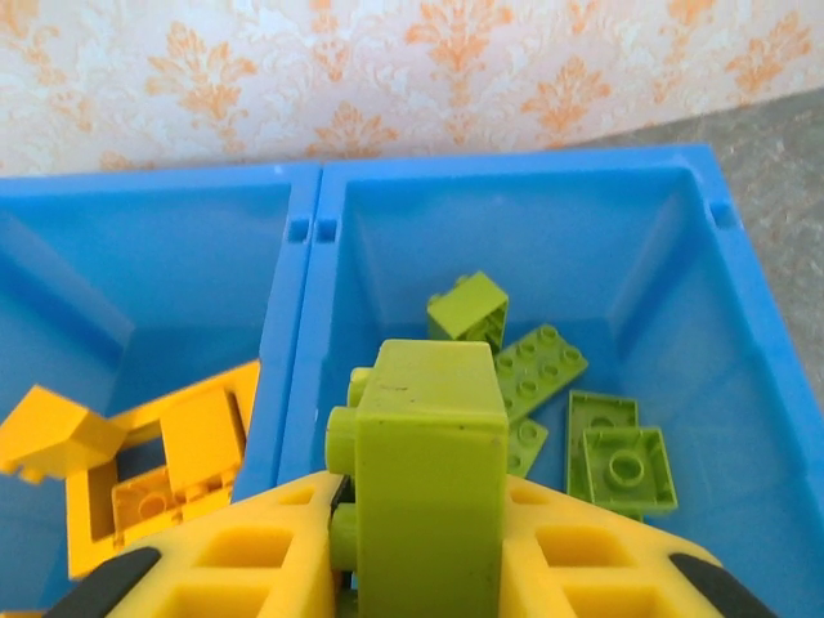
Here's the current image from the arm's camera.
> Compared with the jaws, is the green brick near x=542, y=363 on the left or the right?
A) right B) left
A
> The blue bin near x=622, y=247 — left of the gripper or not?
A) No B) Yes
A
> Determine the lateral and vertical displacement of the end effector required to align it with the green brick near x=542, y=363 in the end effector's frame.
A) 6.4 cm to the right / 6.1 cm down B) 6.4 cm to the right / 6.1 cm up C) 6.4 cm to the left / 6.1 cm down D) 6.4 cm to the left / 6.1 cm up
A
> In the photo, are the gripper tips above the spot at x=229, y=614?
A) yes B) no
A
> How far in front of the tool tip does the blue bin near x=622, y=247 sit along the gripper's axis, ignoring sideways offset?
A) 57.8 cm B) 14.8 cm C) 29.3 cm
B
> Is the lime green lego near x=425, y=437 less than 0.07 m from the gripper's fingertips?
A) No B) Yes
B
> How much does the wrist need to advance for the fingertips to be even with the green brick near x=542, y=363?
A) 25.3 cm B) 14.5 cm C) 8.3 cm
B
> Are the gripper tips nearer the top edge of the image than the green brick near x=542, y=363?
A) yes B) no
B
